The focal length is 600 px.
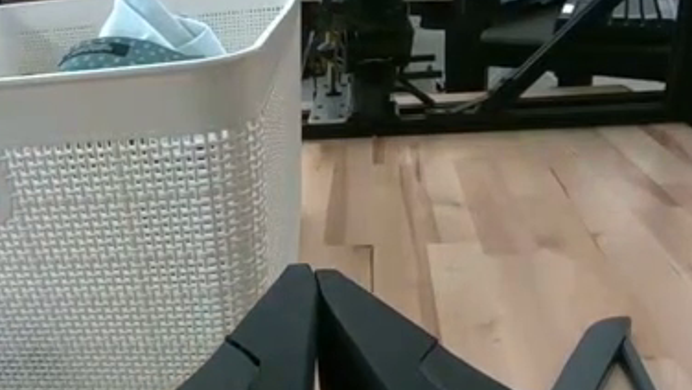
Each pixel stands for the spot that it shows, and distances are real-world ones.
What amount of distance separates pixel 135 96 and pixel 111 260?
72 mm

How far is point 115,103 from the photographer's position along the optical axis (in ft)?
0.64

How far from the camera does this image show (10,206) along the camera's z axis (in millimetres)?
213

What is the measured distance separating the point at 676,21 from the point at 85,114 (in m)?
0.70

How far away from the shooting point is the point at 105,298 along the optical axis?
23.6 centimetres

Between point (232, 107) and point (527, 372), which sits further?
point (527, 372)

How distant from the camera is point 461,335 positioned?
0.34 metres

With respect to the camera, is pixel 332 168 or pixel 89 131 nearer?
pixel 89 131

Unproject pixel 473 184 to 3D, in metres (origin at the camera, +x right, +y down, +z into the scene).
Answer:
(0.097, -0.008, 0.483)

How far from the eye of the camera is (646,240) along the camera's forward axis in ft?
1.32

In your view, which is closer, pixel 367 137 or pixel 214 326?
pixel 214 326

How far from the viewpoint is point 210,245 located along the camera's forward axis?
226 mm

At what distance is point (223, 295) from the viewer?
23.9cm

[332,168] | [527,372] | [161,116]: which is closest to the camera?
[161,116]

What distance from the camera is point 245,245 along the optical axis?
236 millimetres

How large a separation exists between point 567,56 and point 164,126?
663 millimetres

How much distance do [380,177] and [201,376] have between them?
446 mm

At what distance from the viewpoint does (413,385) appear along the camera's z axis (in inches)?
2.60

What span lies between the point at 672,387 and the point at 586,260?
3.93 inches

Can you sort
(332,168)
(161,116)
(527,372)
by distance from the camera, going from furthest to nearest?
(332,168), (527,372), (161,116)

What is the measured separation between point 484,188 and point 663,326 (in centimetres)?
16.7

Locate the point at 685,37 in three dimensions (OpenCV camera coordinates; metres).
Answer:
(0.366, -0.172, 0.705)

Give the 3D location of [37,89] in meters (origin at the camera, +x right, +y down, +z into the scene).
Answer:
(-0.104, -0.036, 0.189)
